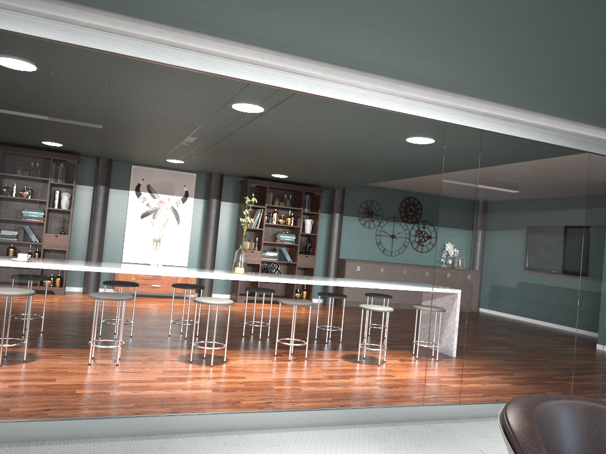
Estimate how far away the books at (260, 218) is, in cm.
863.7
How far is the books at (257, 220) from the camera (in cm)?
862.9
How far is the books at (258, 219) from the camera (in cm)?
863.7
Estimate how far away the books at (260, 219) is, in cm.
864.1
